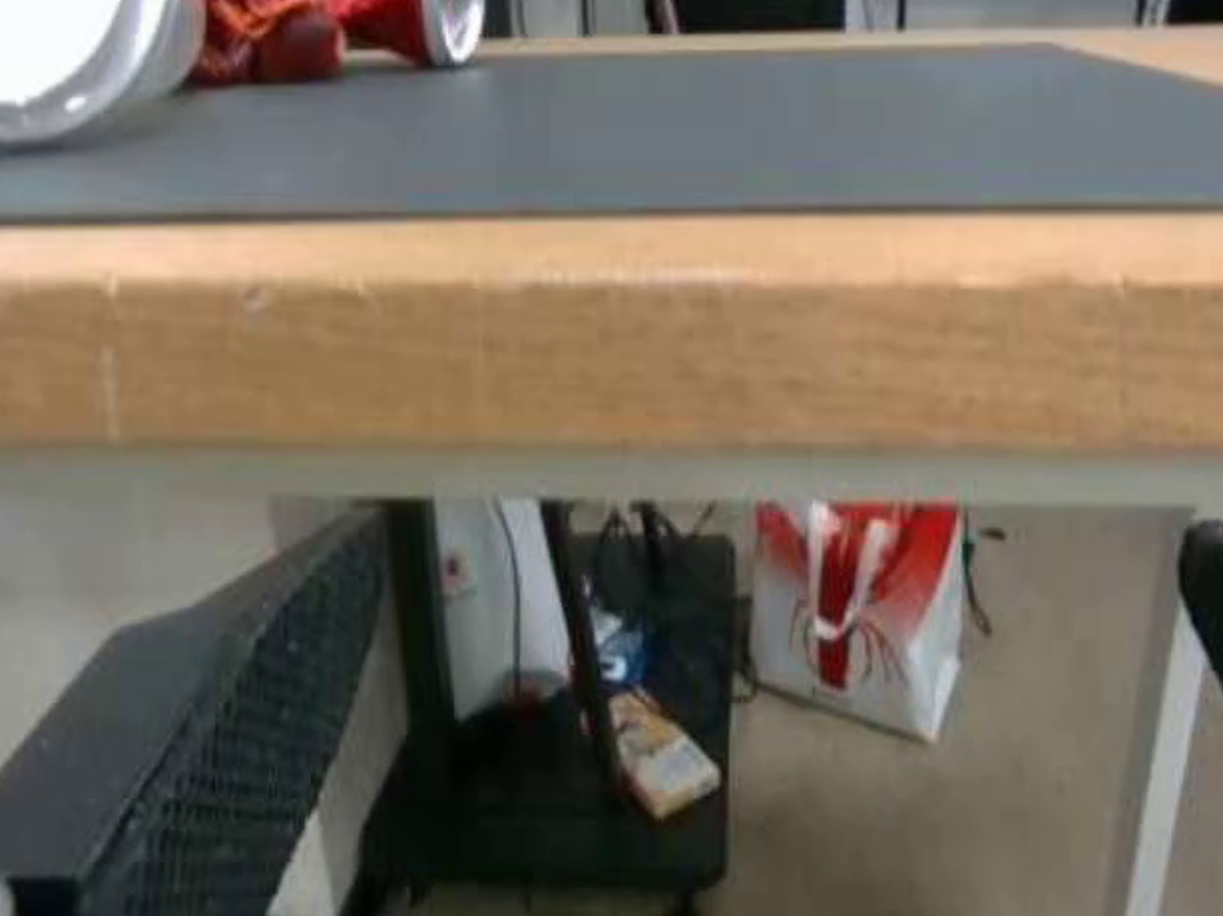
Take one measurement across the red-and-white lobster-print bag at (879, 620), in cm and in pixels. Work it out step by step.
Physical size ≈ 30.1 cm
Edge pixels: (754, 616), (961, 624)
Size in the image = sqrt((961 - 754)^2 + (624 - 616)^2) = 207 px
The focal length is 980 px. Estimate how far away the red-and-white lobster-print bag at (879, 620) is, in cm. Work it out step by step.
Depth = focal length * physical size / size in the image = 980 * 30.1 / 207 = 142.5 cm
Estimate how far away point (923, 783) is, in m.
1.327
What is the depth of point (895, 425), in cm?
14.0
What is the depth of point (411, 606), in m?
1.084
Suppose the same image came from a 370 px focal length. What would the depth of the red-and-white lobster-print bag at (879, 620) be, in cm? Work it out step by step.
Depth = focal length * physical size / size in the image = 370 * 30.1 / 207 = 53.8 cm
